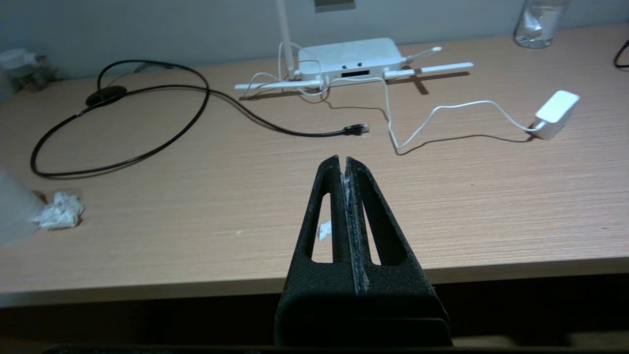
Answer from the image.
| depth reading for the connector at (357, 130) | 49.3 cm |
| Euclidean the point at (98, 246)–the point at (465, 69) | 66.3 cm |
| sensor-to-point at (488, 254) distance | 34.3 cm |
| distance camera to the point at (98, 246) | 39.1 cm |
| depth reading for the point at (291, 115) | 54.2 cm |
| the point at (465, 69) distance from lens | 60.4 cm |
